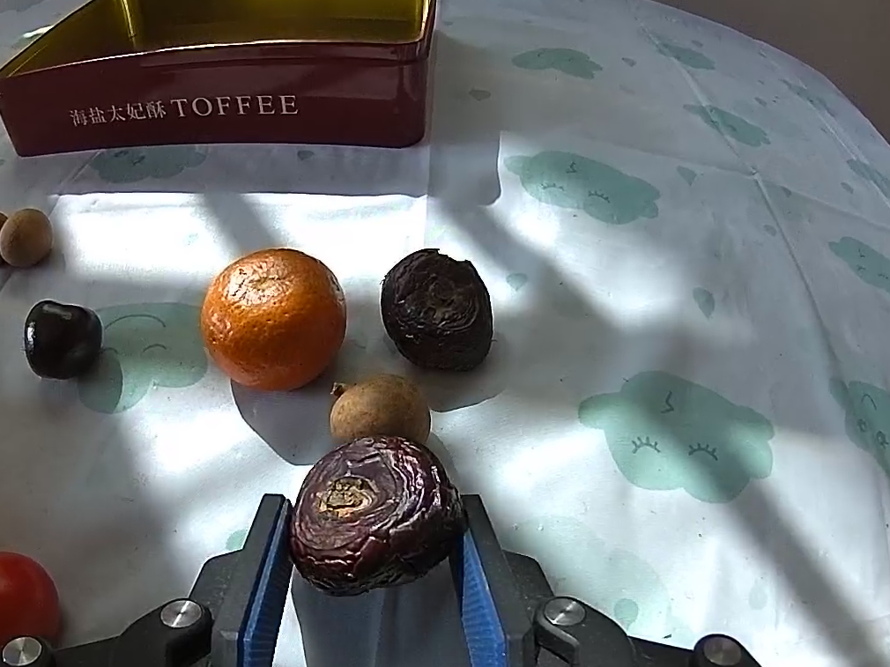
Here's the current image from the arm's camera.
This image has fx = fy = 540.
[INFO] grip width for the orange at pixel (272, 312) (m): 0.040
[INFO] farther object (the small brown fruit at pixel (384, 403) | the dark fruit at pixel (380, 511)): small brown fruit
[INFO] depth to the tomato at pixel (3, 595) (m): 0.100
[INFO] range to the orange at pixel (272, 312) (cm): 13.8
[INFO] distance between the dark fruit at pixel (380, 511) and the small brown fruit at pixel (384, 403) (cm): 3.6
